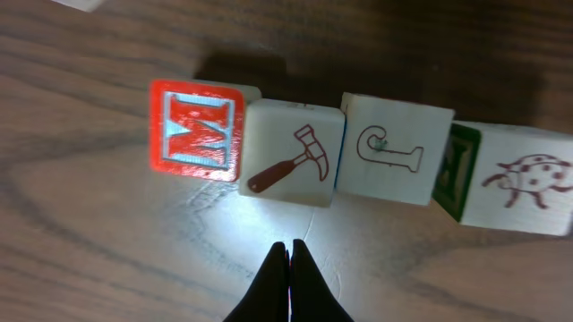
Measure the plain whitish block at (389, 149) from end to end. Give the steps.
True size ~ 2.9 cm
Edges: (382, 197), (398, 101)
Size in the image = sqrt((398 - 382)**2 + (197 - 101)**2) = 97 px
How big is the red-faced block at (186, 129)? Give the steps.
True size ~ 2.9 cm
Edges: (150, 127), (242, 134)
Size in the image = sqrt((242 - 150)**2 + (134 - 127)**2) = 92 px
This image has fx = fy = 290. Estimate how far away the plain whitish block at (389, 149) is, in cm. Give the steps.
Depth = focal length * true size / size in the image = 290 * 2.9 / 97 = 8.7 cm
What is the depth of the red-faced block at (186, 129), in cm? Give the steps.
Depth = focal length * true size / size in the image = 290 * 2.9 / 92 = 9.1 cm
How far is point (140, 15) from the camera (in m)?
0.113
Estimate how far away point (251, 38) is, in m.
0.111
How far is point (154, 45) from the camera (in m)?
0.116
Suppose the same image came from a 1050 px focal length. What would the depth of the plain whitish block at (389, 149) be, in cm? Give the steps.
Depth = focal length * true size / size in the image = 1050 * 2.9 / 97 = 31.4 cm
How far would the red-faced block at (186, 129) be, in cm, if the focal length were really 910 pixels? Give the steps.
Depth = focal length * true size / size in the image = 910 * 2.9 / 92 = 28.7 cm
